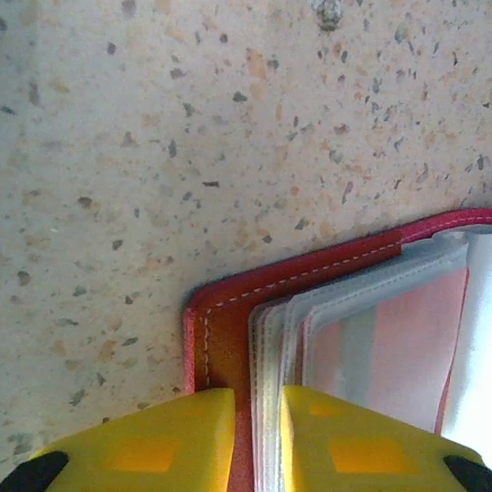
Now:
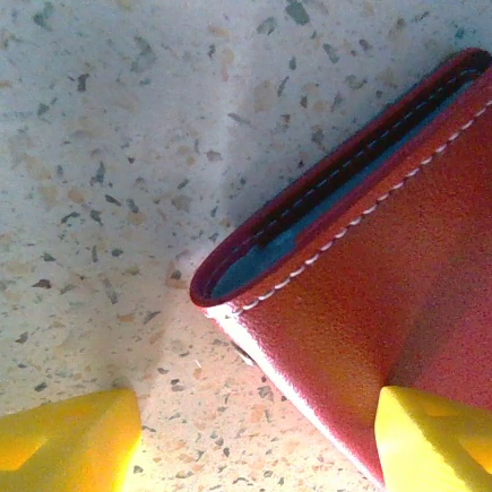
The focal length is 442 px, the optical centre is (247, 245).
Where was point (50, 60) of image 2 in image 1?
[391, 168]
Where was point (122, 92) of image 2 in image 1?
[409, 193]
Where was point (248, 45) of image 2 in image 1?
[459, 177]
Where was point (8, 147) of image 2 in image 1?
[355, 216]
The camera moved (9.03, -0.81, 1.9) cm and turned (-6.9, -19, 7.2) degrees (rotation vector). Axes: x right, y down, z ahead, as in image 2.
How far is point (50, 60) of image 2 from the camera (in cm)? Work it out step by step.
In image 1: (391, 168)
Lens distortion: small
Corrected for the turn = (391, 168) rotated by (6.9, 19, -7.2) degrees = (571, 58)
Shift in x = 571 - 50 = 521 px
Pixels from centre = 571 - 247 = 324 px
Depth = (focal length * move right - pixels from centre * move ahead) / shift = (442 * 9.03 - 324 * 1.9) / 521 = (3991.26 - 615.6) / 521 = 3375.66 / 521 = 6.5 cm
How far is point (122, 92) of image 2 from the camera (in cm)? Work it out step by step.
In image 1: (409, 193)
Lens distortion: small
Corrected for the turn = (409, 193) rotated by (6.9, 19, -7.2) degrees = (600, 85)
Shift in x = 600 - 122 = 478 px
Pixels from centre = 600 - 247 = 353 px
Depth = (focal length * move right - pixels from centre * move ahead) / shift = (442 * 9.03 - 353 * 1.9) / 478 = (3991.26 - 670.7) / 478 = 3320.56 / 478 = 6.9 cm
